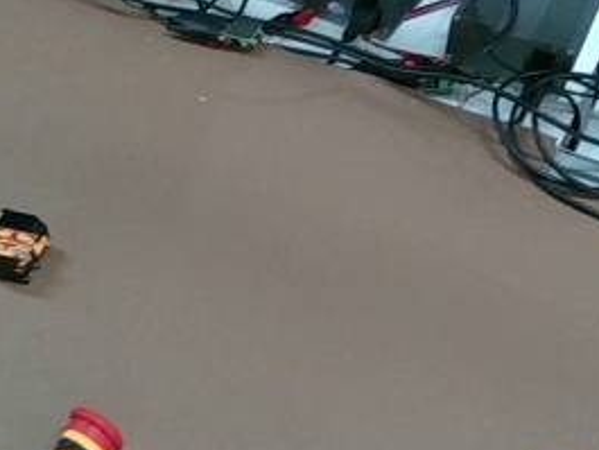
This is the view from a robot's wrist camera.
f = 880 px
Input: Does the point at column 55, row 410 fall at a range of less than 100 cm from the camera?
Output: yes
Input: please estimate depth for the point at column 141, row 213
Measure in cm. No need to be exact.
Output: 70 cm
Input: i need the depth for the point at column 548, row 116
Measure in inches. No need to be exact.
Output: 30 in
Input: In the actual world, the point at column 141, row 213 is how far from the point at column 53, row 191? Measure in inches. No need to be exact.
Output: 3 in
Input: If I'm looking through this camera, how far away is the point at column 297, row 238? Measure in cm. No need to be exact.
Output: 68 cm
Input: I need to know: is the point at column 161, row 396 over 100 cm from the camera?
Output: no
